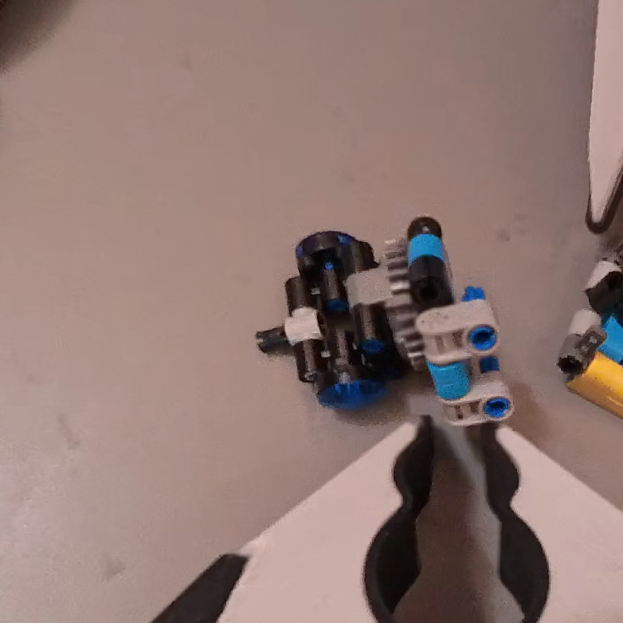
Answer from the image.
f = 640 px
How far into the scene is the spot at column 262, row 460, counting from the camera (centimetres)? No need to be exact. Estimated at 15 cm.
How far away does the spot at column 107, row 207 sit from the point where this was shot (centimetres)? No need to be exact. Approximately 18 cm.
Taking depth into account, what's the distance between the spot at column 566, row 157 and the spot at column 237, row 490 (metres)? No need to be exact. I get 0.13 m.
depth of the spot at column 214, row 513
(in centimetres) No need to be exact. 15 cm.
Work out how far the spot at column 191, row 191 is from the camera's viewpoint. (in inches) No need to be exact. I'd say 7 in.
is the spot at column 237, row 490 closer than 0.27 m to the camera Yes.
